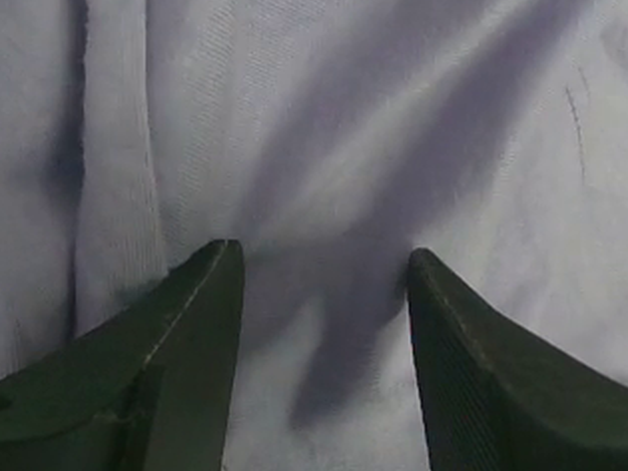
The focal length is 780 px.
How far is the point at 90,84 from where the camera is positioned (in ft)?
0.431

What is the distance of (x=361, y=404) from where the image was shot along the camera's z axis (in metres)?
0.179

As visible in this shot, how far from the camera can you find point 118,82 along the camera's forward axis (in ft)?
0.433

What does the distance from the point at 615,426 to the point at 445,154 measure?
108mm

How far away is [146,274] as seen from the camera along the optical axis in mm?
142

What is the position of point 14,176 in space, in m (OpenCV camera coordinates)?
(-0.051, -0.010, 0.133)

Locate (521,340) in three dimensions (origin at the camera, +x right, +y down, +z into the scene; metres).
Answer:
(0.025, 0.013, 0.097)

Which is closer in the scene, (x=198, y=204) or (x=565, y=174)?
(x=198, y=204)

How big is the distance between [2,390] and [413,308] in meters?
0.073

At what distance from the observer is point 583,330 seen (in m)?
0.223

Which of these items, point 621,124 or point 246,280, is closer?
point 246,280

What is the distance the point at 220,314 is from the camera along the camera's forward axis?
127mm

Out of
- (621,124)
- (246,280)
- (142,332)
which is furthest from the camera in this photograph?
(621,124)

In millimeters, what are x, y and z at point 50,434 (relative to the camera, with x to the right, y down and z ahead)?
(-20, 15, 60)

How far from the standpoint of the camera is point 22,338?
140 mm

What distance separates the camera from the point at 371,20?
0.512 feet

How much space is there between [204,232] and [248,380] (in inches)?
1.38

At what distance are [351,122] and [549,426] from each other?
0.324ft

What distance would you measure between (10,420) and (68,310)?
76 millimetres

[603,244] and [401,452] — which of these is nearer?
[401,452]

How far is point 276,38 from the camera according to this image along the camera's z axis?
148 mm

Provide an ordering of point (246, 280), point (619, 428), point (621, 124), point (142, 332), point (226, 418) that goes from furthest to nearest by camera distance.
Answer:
point (621, 124) → point (246, 280) → point (226, 418) → point (142, 332) → point (619, 428)

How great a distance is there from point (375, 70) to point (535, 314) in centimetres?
8.8
